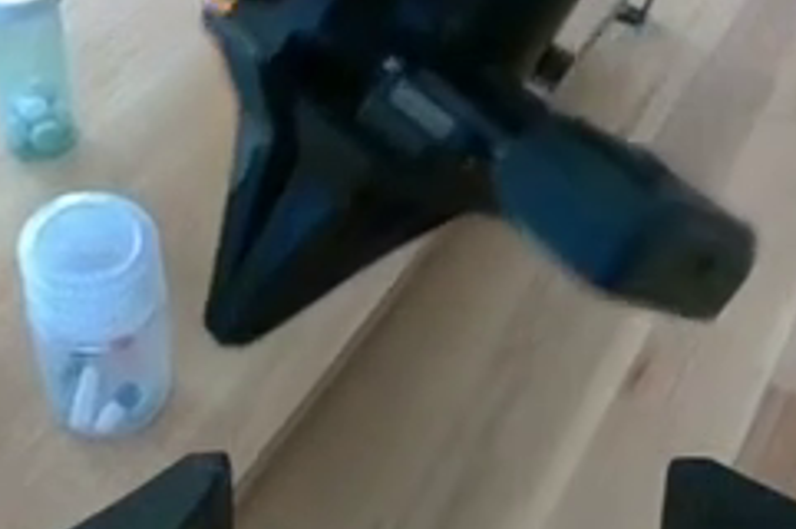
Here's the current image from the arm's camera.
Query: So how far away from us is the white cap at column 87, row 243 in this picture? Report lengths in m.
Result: 0.236 metres from the camera.
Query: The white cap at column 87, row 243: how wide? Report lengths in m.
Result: Probably around 0.030 metres.
